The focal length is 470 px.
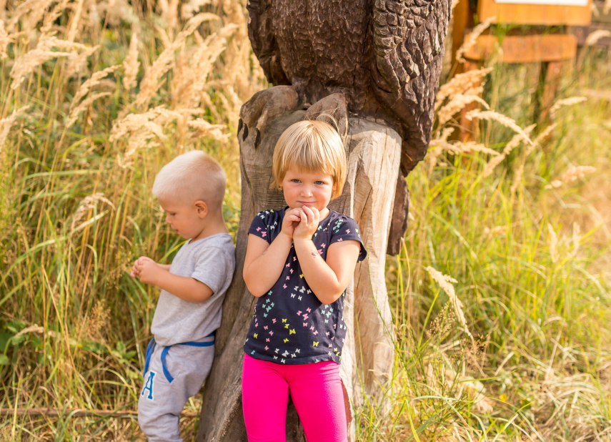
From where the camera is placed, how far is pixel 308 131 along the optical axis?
1.41m

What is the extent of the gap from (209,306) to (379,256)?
2.25 feet

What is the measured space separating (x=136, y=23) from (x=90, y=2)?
24.4 inches

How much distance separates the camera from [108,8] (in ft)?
10.7

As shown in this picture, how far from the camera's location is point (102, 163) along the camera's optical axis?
93.4 inches

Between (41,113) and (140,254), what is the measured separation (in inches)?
48.2

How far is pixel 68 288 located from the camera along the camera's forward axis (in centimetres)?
229

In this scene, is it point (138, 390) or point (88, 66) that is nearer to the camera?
point (138, 390)

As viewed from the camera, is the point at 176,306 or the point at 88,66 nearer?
the point at 176,306

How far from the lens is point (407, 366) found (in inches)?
76.9

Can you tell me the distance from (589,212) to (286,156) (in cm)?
354

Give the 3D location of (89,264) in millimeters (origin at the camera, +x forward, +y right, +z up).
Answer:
(2340, -1078, -220)

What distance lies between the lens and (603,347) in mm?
2502

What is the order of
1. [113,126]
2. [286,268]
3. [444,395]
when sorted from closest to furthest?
[286,268] → [444,395] → [113,126]

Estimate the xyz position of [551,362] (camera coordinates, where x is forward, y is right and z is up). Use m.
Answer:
(2.26, 1.19, -0.68)

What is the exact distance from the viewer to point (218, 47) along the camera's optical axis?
2.54 meters

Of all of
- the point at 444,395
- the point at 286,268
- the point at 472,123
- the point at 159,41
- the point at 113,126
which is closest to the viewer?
the point at 286,268

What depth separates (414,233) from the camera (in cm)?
269

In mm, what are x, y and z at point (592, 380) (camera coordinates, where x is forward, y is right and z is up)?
(2316, 1417, -790)

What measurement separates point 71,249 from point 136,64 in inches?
38.9

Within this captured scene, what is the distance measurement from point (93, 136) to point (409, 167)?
2184mm

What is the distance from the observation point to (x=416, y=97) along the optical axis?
1.70 metres
